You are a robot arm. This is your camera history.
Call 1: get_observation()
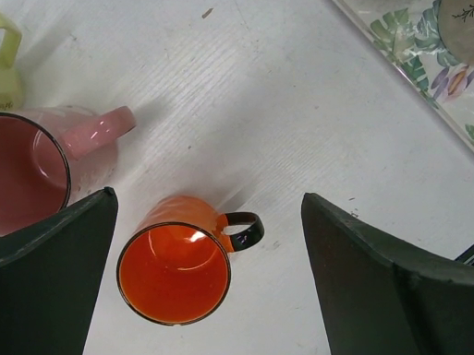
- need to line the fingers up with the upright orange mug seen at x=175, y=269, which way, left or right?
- Left
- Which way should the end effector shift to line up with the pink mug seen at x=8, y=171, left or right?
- Left
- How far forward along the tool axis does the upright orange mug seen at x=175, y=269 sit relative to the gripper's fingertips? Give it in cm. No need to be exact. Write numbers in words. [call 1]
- Six centimetres
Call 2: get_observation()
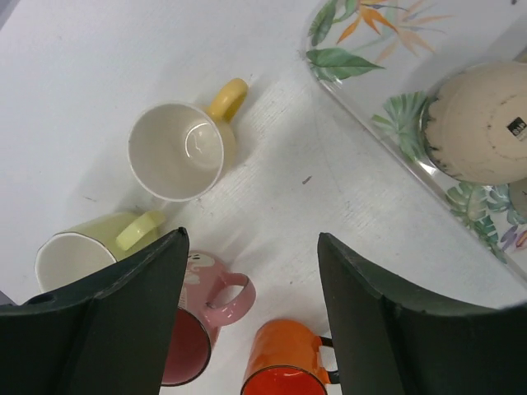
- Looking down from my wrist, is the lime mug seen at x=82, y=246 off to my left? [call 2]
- Yep
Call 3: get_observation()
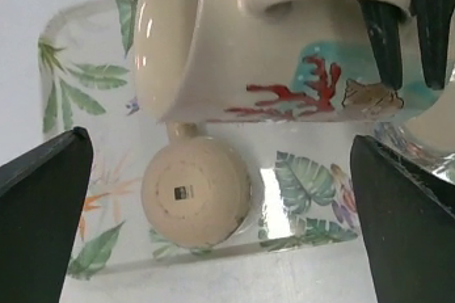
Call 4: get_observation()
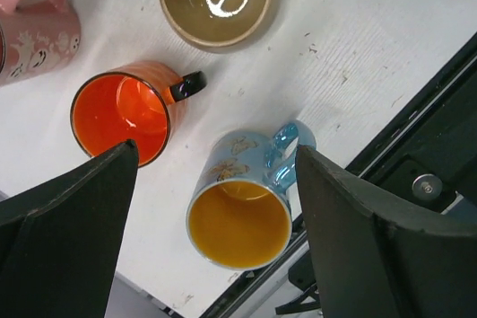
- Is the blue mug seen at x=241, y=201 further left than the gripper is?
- Nope
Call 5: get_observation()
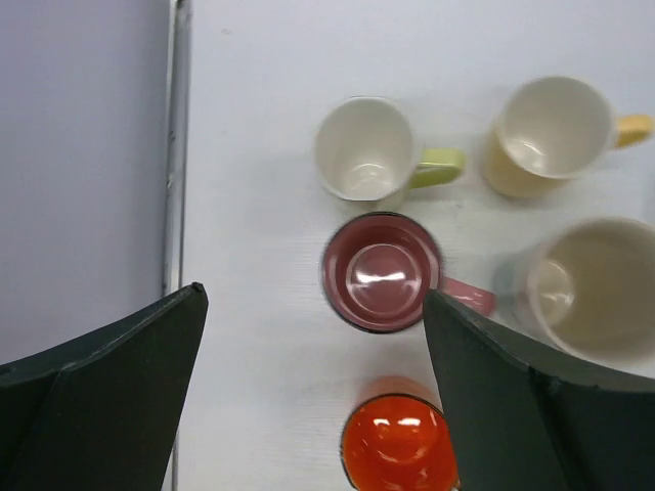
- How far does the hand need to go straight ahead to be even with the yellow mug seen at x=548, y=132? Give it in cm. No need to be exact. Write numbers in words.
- Twenty-two centimetres
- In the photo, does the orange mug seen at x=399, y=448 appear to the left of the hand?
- Nope
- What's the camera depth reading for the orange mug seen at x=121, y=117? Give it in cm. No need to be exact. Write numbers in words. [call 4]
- Thirty-five centimetres
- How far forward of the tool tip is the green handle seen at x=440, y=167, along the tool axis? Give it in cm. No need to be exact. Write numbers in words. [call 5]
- Sixteen centimetres
